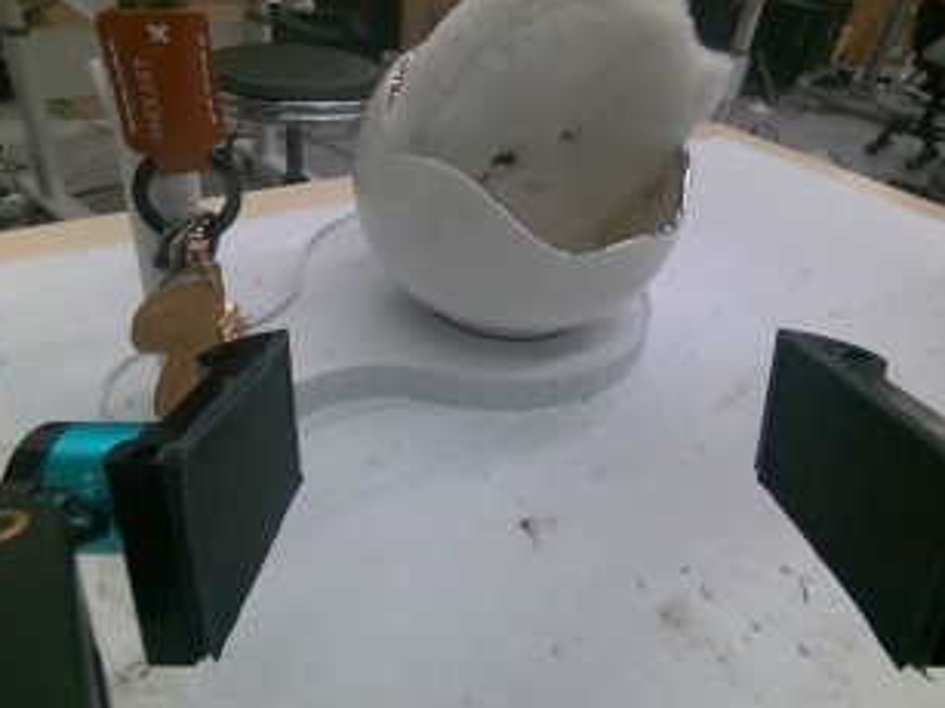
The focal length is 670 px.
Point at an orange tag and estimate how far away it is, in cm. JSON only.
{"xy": [158, 90], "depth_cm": 16.3}
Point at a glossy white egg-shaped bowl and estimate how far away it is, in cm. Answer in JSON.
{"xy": [497, 253], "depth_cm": 23.3}
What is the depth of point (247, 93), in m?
1.010
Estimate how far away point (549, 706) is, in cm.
17.3
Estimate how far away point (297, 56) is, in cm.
115.5
